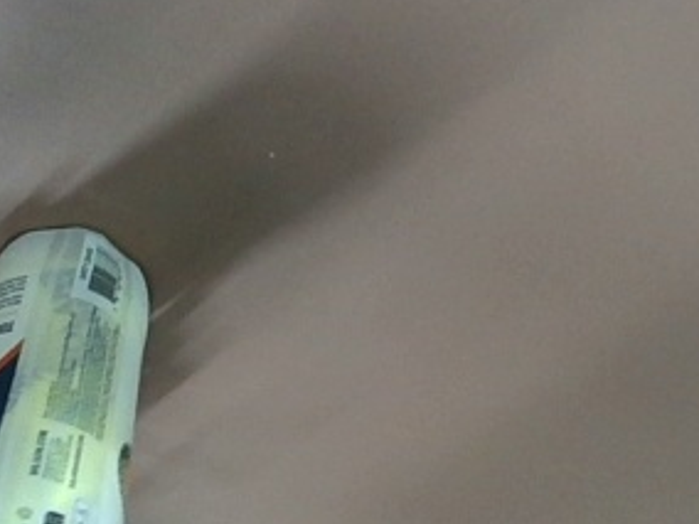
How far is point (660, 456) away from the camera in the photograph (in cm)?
55.4

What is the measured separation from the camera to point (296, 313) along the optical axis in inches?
18.06

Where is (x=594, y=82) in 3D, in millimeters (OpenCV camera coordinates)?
(101, -74, 393)

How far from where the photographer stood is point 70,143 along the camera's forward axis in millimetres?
388

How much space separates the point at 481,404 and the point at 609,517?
140 mm

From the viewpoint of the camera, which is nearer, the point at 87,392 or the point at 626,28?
the point at 87,392

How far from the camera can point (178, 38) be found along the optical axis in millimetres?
363

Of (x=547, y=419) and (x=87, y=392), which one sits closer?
(x=87, y=392)

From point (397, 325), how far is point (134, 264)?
132mm

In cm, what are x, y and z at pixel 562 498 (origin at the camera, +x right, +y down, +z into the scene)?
(12.5, 13.9, 57.0)

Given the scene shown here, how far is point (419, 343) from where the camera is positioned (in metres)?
0.48

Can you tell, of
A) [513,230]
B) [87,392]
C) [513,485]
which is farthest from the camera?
[513,485]

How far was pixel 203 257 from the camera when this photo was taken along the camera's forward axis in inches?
16.97

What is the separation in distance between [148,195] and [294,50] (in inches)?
3.63

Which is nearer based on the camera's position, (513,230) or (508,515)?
(513,230)

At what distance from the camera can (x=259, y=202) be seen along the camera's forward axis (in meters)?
0.42

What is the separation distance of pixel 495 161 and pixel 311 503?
0.24 meters

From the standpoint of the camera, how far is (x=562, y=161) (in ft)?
1.37

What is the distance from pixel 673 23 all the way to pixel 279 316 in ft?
0.71

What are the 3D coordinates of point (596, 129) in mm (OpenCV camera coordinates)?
(105, -57, 408)

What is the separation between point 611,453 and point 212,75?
0.32 meters

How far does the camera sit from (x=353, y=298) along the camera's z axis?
17.96 inches

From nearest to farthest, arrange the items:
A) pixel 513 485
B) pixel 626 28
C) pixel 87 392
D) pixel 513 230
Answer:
pixel 87 392 → pixel 626 28 → pixel 513 230 → pixel 513 485
